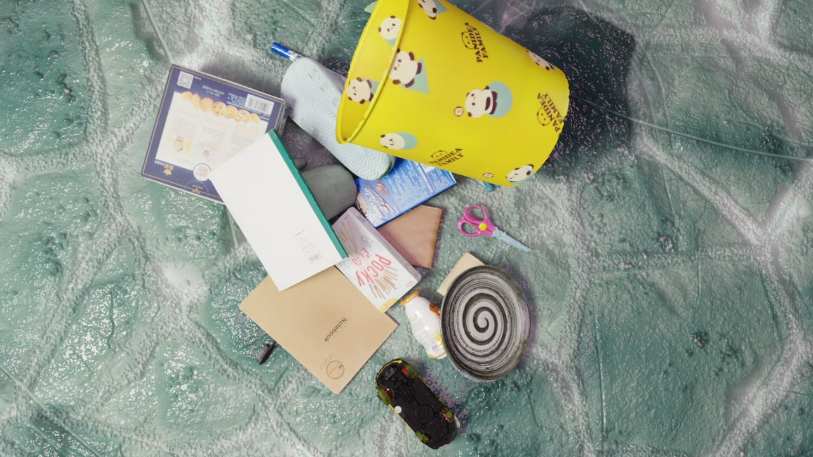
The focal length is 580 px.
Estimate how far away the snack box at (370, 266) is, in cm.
91.6
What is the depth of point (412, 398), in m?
0.89
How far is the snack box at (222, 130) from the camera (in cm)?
90.1
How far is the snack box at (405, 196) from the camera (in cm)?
92.0
